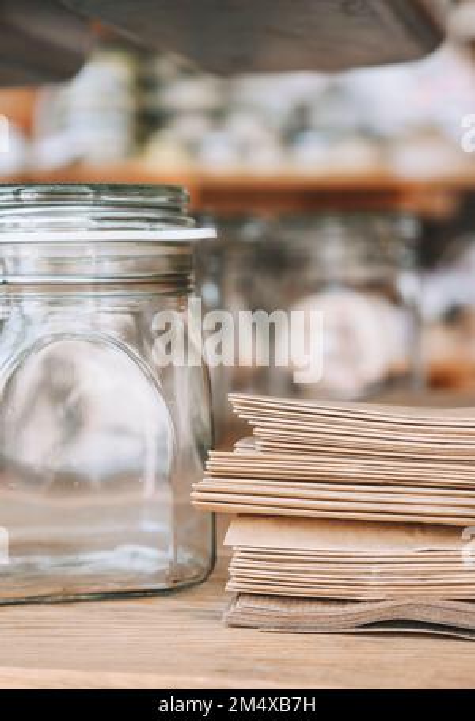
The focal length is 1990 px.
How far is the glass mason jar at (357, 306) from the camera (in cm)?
155.2
